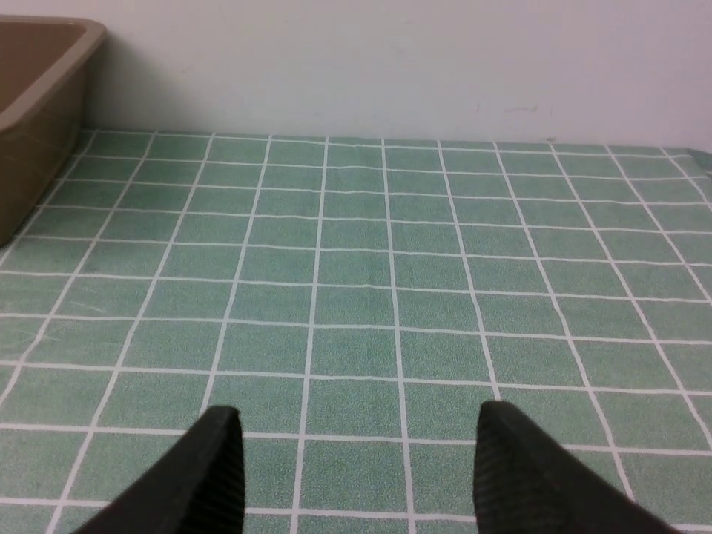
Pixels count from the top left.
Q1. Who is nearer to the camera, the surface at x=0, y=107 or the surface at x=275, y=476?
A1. the surface at x=275, y=476

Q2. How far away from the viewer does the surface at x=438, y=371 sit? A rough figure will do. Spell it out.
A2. thirty-five centimetres

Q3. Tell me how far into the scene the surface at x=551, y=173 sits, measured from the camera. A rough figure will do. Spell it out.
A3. fifty-four centimetres

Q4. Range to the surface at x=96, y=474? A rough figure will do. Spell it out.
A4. twenty-eight centimetres

